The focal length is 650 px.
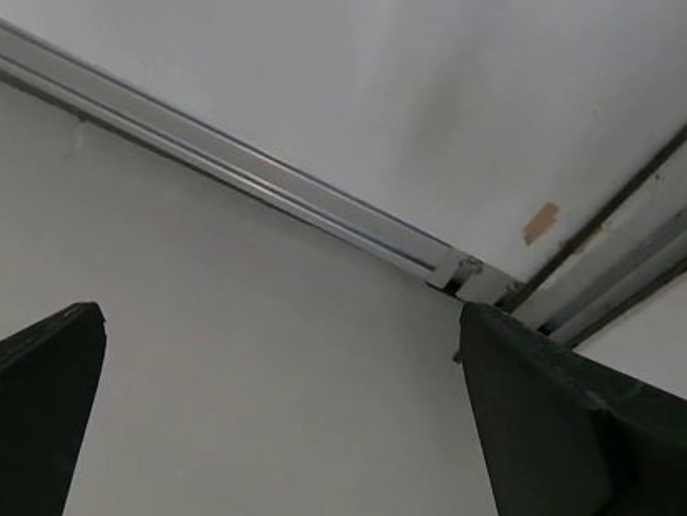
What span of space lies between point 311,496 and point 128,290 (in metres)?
0.175

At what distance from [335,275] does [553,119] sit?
0.768 feet

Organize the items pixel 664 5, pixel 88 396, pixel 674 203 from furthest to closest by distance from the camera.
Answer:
pixel 674 203, pixel 664 5, pixel 88 396

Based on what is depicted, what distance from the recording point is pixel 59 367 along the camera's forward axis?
0.120 meters

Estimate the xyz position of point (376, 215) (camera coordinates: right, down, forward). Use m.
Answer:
(0.018, -0.024, 0.367)

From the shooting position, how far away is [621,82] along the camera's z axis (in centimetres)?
22.5

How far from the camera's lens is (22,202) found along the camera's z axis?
0.440 m

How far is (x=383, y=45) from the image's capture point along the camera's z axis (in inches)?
9.97

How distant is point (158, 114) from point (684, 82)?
0.893 ft

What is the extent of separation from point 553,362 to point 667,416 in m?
0.023

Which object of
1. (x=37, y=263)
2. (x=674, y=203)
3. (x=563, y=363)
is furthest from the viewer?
(x=37, y=263)

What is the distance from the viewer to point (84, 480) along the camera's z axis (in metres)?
0.360

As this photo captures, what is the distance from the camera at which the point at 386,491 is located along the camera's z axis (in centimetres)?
39.0

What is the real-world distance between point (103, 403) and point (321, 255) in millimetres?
175

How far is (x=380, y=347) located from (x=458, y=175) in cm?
17.5

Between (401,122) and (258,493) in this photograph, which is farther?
(258,493)

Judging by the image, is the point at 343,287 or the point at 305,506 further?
the point at 343,287

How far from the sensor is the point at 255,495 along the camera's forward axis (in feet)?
1.228

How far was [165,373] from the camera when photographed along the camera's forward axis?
0.400 m

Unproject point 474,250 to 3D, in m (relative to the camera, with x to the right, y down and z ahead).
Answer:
(0.065, -0.004, 0.331)

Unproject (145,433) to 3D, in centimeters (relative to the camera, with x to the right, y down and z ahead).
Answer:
(-11.7, 10.4, 37.9)

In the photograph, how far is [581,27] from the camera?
21.5 cm

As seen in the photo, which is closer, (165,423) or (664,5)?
(664,5)
